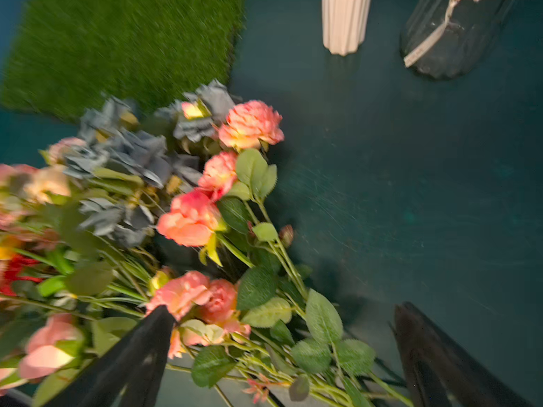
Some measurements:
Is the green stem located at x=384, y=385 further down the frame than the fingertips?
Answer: Yes.
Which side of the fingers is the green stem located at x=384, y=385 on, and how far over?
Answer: About 11.8 centimeters to the right, I think.
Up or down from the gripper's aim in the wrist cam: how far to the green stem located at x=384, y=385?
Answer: The green stem located at x=384, y=385 is 20.8 centimeters down.
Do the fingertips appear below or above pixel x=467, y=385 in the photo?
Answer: In the photo, the fingertips are above pixel x=467, y=385.
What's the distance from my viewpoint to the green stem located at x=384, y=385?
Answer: The green stem located at x=384, y=385 sits about 26.0 centimeters away.
